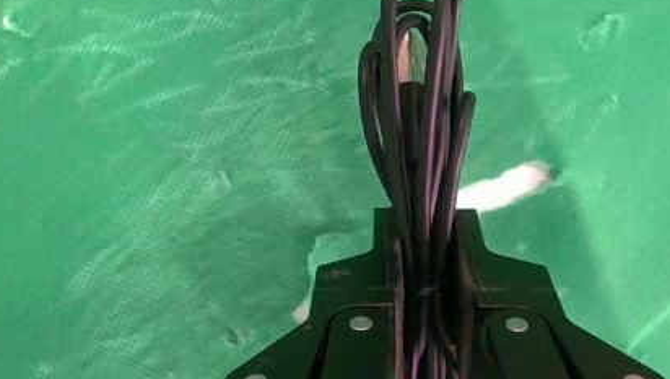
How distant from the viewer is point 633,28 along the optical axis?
198 mm

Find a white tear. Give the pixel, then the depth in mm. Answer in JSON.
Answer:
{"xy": [504, 181], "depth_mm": 193}

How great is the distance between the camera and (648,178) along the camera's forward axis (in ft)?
0.638

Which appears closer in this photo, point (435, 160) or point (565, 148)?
point (435, 160)

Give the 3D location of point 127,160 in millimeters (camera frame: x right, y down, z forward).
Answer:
(-54, -7, 190)

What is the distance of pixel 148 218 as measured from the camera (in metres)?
0.189

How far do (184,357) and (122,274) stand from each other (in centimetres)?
2.7

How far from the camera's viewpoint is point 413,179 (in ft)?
0.474

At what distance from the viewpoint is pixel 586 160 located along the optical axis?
19.4 centimetres

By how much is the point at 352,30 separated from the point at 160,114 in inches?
2.20

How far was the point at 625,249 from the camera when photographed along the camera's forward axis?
193mm

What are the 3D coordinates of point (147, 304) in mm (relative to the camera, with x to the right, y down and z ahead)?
(-49, 30, 187)

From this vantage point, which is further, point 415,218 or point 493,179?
point 493,179

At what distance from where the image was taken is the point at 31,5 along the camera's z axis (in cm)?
19.3

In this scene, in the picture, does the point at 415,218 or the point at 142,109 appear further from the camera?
the point at 142,109

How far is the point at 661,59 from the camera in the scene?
19.7 cm

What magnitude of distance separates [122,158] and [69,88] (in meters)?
0.023

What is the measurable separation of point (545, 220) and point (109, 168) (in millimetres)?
118
